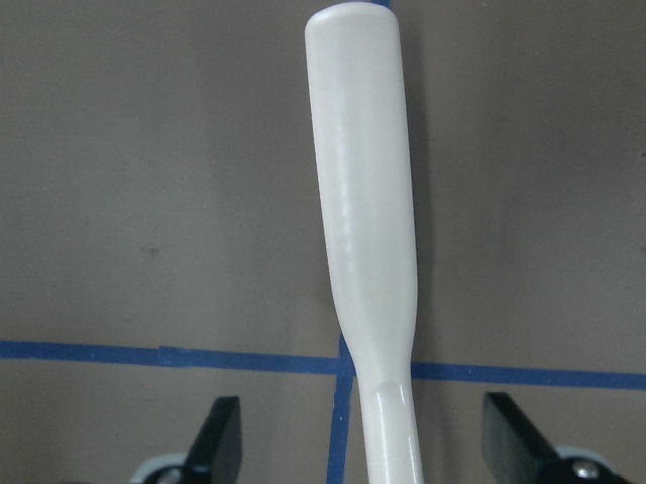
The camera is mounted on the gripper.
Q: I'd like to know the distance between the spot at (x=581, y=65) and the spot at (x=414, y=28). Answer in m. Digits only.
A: 0.091
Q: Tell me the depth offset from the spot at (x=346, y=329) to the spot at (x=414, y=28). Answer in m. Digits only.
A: 0.032
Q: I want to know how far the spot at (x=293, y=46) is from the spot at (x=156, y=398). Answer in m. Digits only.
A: 0.200
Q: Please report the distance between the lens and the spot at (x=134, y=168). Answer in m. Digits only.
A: 0.238
